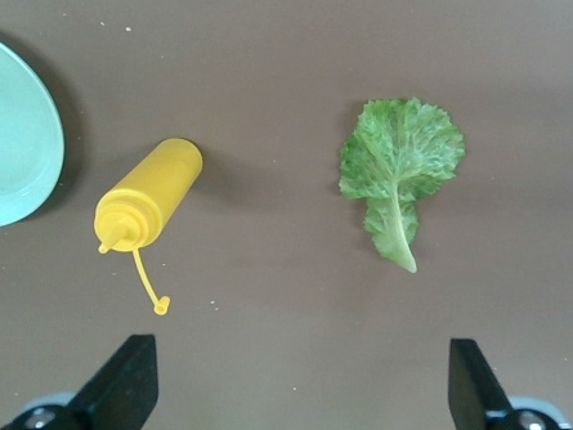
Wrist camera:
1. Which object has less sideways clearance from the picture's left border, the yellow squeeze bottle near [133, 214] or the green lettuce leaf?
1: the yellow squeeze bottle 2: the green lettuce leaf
1
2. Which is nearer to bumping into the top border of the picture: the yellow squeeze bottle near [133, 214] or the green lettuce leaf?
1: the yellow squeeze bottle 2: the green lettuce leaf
2
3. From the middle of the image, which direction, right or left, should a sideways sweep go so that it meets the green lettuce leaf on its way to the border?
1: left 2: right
2
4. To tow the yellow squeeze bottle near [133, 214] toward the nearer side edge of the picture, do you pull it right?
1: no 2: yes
1
